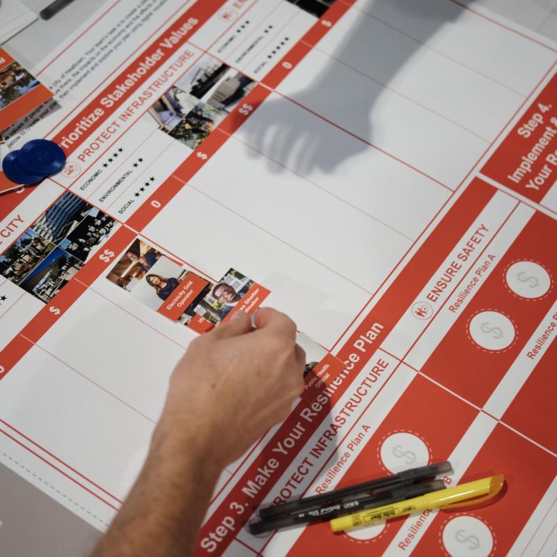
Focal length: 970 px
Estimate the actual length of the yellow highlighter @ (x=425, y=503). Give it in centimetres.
12.8
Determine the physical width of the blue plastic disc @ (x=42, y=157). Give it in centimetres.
3.8
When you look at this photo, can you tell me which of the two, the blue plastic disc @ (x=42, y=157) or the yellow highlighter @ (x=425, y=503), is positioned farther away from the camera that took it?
blue plastic disc
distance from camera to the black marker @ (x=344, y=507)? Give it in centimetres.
69.8
